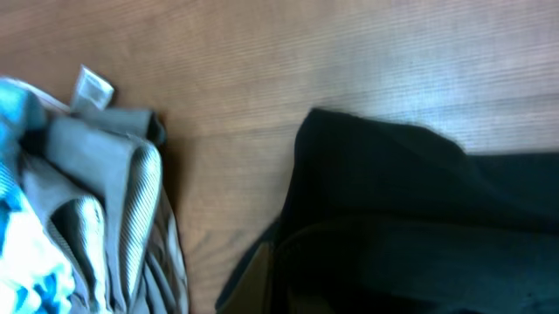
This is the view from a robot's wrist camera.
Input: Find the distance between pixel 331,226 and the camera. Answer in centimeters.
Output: 22.3
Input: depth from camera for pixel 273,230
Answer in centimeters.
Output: 24.6
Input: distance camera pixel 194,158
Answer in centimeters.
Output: 26.4
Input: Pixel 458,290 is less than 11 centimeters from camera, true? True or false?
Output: False.
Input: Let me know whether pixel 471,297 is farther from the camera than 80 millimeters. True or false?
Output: True.
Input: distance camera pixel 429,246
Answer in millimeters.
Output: 199
